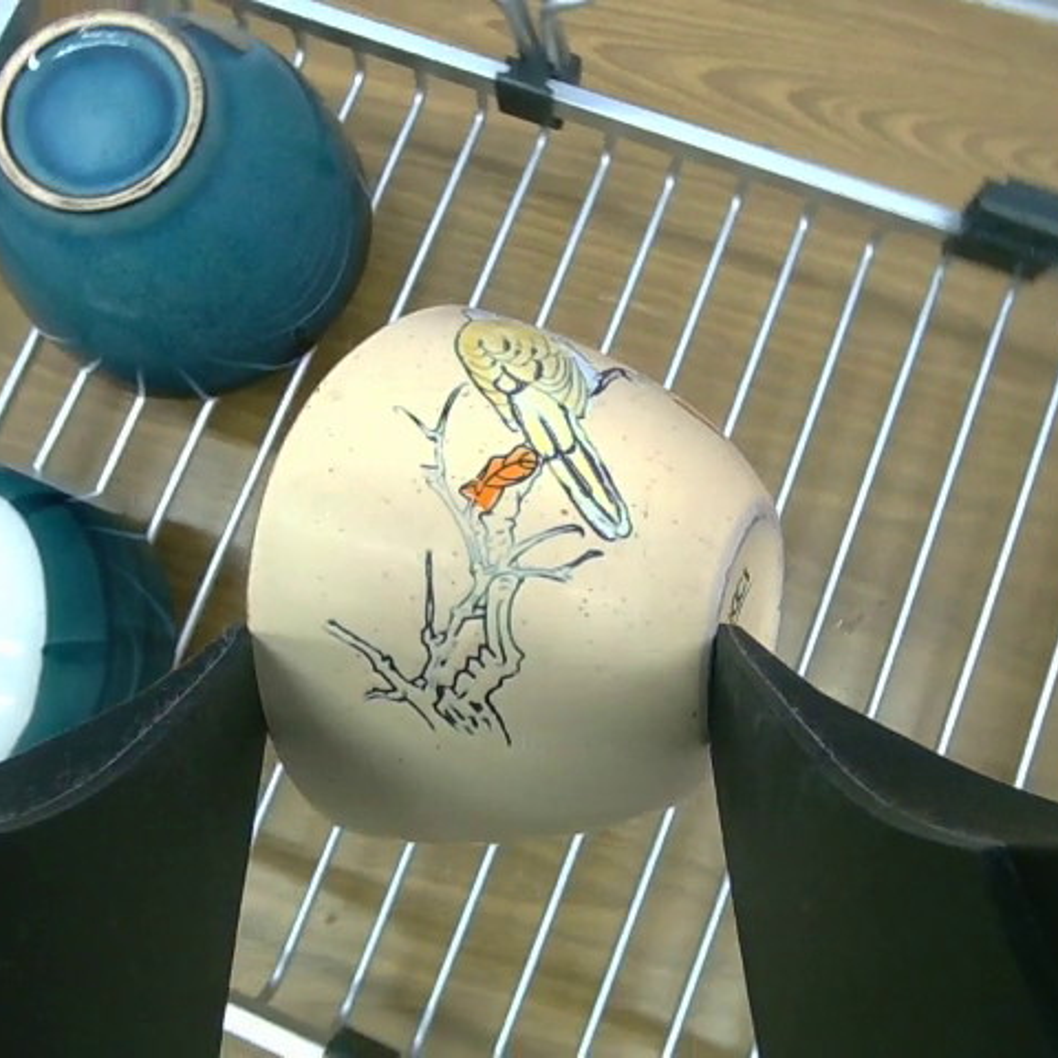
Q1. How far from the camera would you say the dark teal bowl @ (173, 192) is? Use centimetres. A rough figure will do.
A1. ~23 centimeters

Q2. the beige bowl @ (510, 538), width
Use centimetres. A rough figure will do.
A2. ~7 centimeters

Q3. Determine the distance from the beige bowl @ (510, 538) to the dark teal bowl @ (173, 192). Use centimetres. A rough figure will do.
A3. ~17 centimeters

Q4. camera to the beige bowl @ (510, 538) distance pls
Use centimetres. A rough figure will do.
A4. ~13 centimeters

